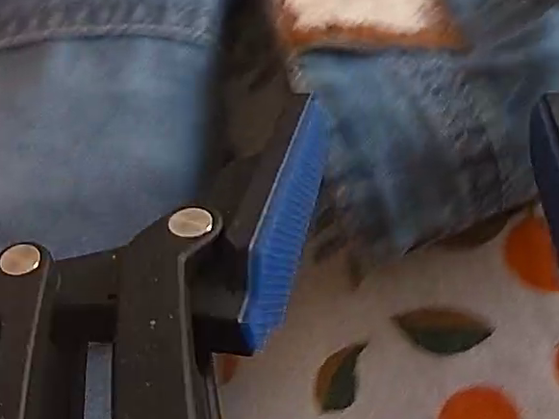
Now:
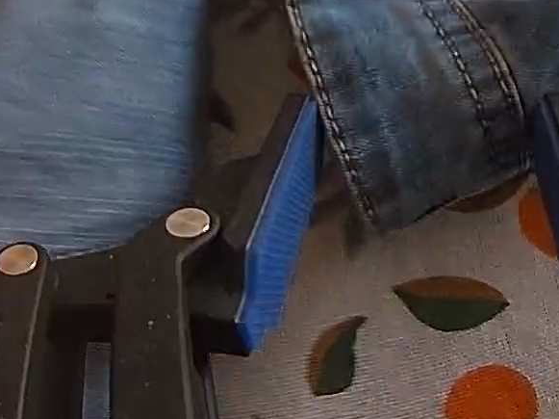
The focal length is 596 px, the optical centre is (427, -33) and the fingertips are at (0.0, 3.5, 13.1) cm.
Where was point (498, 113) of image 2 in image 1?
[483, 160]
